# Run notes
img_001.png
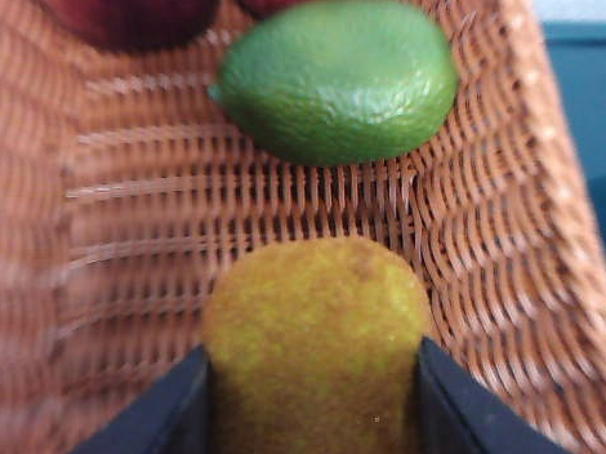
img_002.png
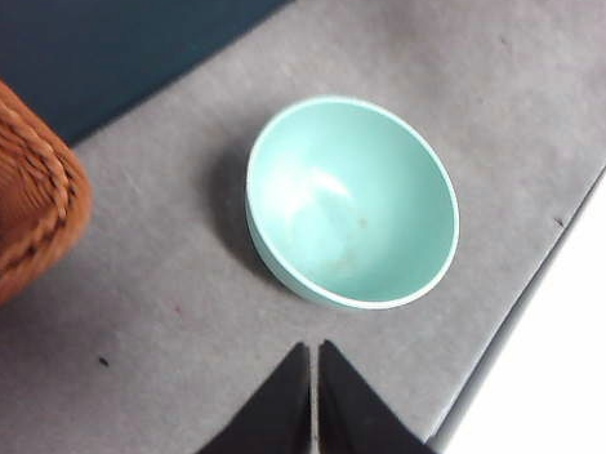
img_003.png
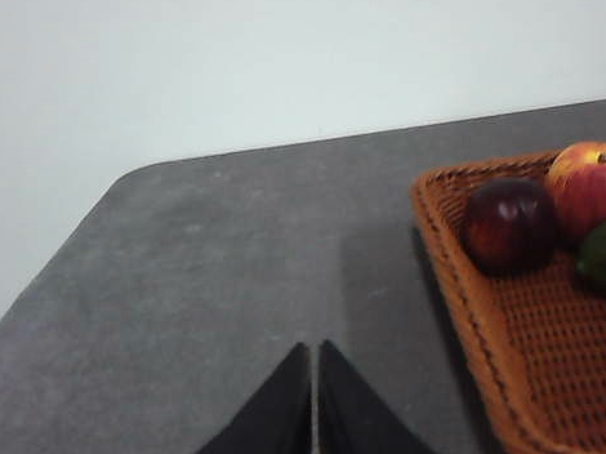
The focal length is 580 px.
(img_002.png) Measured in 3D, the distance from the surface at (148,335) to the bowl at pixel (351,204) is 5.7 in.
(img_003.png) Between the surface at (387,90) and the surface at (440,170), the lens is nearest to the surface at (440,170).
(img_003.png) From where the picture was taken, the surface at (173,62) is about 27.7 in away.
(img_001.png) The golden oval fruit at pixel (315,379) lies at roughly 4.1 in from the camera.
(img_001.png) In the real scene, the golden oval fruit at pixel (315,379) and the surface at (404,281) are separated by 1.0 in, point to point.
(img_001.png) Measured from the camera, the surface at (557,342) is 6.7 in away.
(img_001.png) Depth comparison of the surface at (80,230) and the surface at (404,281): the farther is the surface at (80,230).
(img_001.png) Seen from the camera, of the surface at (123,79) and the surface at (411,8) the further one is the surface at (123,79).
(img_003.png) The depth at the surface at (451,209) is 17.3 in.
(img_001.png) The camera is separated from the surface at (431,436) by 4.1 in.
